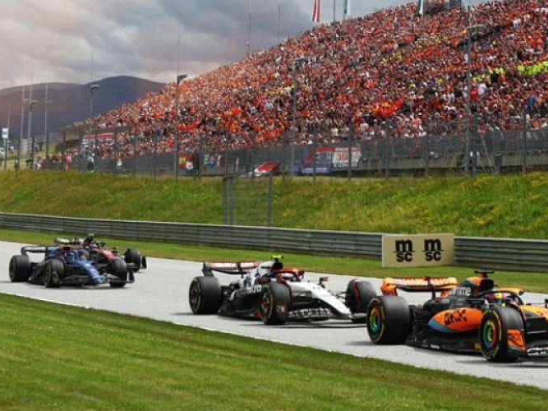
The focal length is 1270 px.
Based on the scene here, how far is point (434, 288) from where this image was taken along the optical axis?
620 inches

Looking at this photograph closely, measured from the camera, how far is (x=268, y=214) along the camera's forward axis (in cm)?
4111

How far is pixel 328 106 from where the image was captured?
5530 centimetres

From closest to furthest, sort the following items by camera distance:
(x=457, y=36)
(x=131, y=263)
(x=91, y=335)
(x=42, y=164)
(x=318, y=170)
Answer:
(x=91, y=335) < (x=131, y=263) < (x=318, y=170) < (x=457, y=36) < (x=42, y=164)

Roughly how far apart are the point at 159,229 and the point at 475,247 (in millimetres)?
19028

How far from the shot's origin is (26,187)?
74.7m

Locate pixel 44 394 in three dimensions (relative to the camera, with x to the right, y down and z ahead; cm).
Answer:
(-165, 136, 930)

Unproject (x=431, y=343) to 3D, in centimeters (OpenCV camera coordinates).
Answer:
(175, 153, 1404)

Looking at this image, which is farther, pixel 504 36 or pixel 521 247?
pixel 504 36

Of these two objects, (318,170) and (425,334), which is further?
(318,170)

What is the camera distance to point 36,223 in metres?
57.6

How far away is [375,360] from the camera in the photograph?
1276 centimetres

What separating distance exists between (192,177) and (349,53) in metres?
15.0

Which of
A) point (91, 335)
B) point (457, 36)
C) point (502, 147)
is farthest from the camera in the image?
point (457, 36)

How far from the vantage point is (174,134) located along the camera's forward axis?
214ft

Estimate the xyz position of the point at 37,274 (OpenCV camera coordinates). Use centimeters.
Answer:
(-469, 138, 2560)

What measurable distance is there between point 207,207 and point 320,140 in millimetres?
6317

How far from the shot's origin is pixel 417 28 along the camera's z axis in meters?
67.5

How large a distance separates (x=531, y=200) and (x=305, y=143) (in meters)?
13.3

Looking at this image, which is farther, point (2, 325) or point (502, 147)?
point (502, 147)

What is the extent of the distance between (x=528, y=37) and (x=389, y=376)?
132 feet

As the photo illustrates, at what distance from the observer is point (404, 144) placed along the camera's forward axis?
141ft

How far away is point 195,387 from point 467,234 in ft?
89.1
